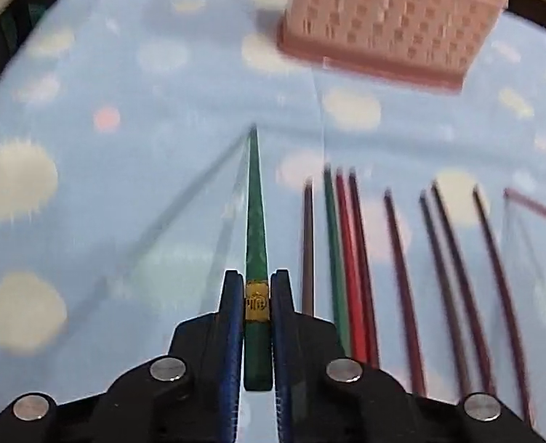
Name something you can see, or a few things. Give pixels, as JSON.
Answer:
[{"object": "green chopstick", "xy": [256, 218]}]

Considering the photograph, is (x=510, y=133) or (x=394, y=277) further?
(x=510, y=133)

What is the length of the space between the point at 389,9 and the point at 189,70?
0.555ft

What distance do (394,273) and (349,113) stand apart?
13.6cm

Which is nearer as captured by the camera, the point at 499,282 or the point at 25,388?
the point at 25,388

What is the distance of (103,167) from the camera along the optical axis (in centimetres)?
27.2

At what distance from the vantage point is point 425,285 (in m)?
0.272

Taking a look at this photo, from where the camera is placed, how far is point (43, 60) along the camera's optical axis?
310 mm

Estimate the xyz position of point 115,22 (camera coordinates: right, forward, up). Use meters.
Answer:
(-0.141, 0.352, 0.175)

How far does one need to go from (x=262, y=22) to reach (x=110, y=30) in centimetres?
14.2

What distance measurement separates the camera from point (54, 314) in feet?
0.712

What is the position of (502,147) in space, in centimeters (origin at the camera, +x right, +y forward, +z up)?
(20.6, 35.9, 6.1)

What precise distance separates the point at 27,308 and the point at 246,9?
334mm

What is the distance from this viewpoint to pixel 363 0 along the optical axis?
1.040 ft

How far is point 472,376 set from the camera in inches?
9.57

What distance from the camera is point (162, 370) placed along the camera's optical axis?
0.248 ft

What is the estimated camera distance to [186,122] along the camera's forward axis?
1.001 ft

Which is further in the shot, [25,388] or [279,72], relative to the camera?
[279,72]
